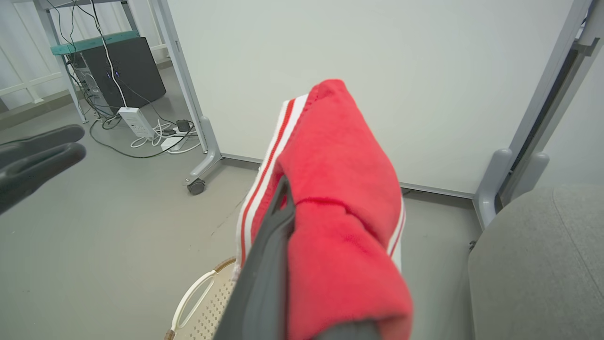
When you look at this picture and think about how far things are from the camera, which would you say is nearer, the black computer tower seen at (127, 71) or point (411, 184)? If something is missing from the image, reply "n/a".
point (411, 184)
